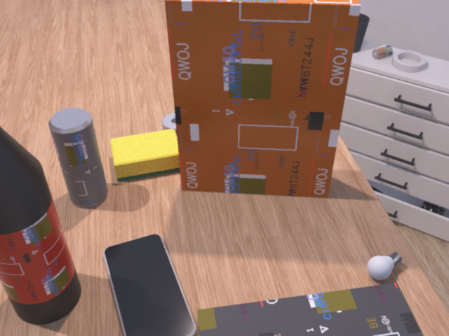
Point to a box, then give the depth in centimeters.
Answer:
(259, 92), 60.6 centimeters

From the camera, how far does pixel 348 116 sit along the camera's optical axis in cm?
183.0

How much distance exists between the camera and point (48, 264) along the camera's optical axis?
20.28 inches

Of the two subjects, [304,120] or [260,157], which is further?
[260,157]

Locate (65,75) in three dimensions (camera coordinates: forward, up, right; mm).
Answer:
(968, 177, -302)

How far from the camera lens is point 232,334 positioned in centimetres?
54.1

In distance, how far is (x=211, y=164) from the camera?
2.255 ft

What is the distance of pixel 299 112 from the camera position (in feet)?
2.034

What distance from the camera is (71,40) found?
3.529 ft

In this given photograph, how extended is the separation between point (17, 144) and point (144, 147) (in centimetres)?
29.7

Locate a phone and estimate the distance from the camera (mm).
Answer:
(147,289), 589 mm

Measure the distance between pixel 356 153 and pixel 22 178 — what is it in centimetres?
161.0

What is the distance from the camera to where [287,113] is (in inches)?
24.49

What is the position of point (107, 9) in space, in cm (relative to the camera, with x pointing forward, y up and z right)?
(119.0, 37.1, -27.3)

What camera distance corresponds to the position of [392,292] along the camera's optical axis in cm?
57.8

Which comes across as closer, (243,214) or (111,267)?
(111,267)

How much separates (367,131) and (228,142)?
50.15 inches

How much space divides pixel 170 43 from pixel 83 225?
0.272 metres

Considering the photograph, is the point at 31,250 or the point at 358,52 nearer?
the point at 31,250
